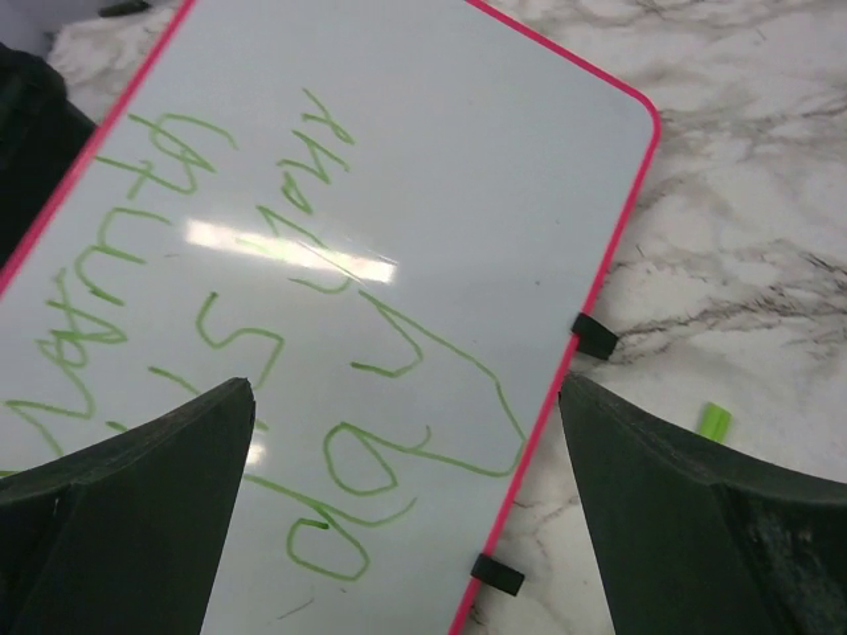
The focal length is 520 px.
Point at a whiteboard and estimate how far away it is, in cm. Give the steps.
Pixel: (357, 205)
Edge pixels: (52, 199), (549, 403)
Apparent size = sqrt((549 - 52)**2 + (403 - 199)**2) = 537 px
Physical size ~ 29.8 cm
Distance from the camera = focal length * physical size / apparent size = 520 * 29.8 / 537 = 28.9 cm
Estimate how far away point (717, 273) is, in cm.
33.6
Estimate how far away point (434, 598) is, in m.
0.283
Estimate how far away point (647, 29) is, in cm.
41.8
